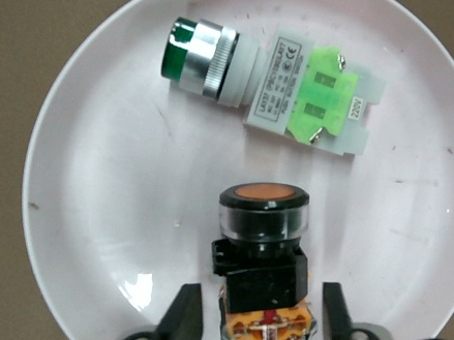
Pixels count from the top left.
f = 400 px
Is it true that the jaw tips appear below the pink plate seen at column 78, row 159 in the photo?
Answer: Yes
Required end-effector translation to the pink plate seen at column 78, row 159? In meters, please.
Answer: Left 0.071 meters, up 0.060 meters, back 0.004 meters
